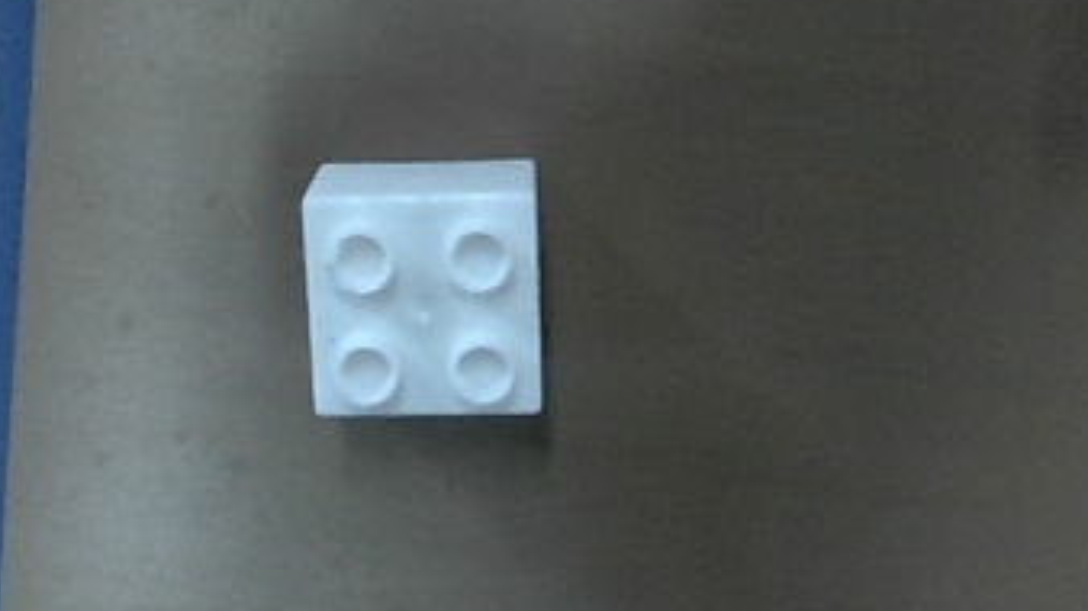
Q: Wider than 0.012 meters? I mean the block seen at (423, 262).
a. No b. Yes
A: b
